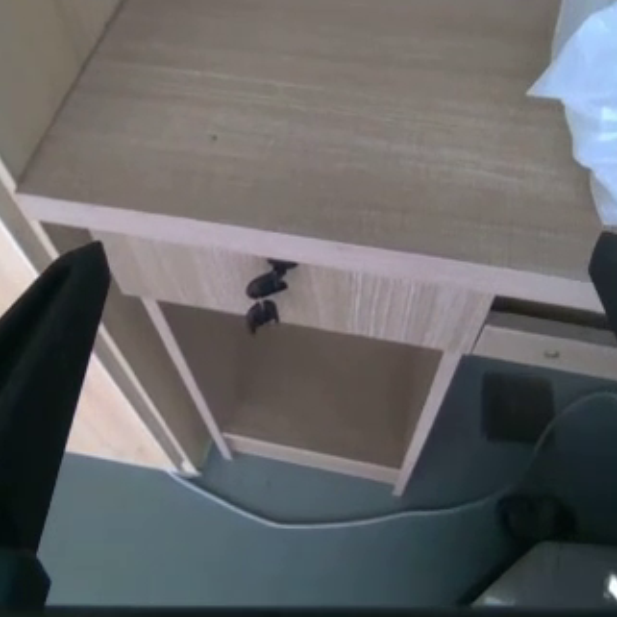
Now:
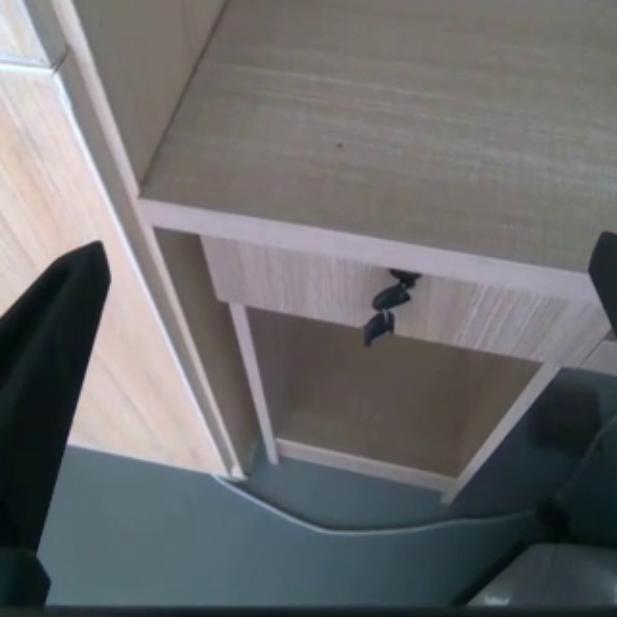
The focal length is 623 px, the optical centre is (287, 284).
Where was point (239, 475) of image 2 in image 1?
[191, 471]
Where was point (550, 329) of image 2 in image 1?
[432, 315]
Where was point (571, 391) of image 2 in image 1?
[525, 383]
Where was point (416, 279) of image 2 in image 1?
[290, 268]
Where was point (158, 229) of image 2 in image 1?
[46, 224]
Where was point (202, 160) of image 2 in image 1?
[81, 155]
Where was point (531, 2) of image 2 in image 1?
out of view
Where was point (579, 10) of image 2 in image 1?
[465, 2]
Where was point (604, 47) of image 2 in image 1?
[485, 37]
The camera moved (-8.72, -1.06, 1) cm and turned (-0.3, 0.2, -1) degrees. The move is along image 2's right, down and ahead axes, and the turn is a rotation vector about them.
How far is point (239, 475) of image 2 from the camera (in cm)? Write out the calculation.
In image 1: (191, 471)
Lens distortion: small
Corrected for the turn = (191, 471) rotated by (0.3, -0.2, 1) degrees = (186, 466)
Parallax in x = 186 − 239 = -53 px
Pixels from centre = 186 − 287 = -101 px
Depth = (focal length × move right − pixels from centre × move ahead) ÷ parallax = (623 × (-8.72) − (-101) × 1) ÷ (-53) = (-5432.56 − (-101)) ÷ (-53) = -5331.56 ÷ (-53) = 100.6 cm
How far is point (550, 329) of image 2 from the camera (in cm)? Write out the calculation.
In image 1: (432, 315)
Lens distortion: small
Corrected for the turn = (432, 315) rotated by (0.3, -0.2, 1) degrees = (429, 314)
Parallax in x = 429 − 550 = -121 px
Pixels from centre = 429 − 287 = 142 px
Depth = (focal length × move right − pixels from centre × move ahead) ÷ parallax = (623 × (-8.72) − 142 × 1) ÷ (-121) = (-5432.56 − 142) ÷ (-121) = -5574.56 ÷ (-121) = 46.1 cm
